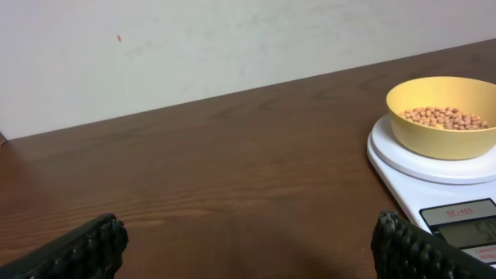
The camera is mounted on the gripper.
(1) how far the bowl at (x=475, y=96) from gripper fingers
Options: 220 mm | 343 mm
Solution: 343 mm
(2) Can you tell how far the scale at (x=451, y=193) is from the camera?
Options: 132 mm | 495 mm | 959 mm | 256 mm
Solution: 256 mm
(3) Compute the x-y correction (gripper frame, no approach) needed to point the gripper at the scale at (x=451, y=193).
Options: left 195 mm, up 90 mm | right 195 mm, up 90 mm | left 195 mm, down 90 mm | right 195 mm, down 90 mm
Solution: right 195 mm, down 90 mm
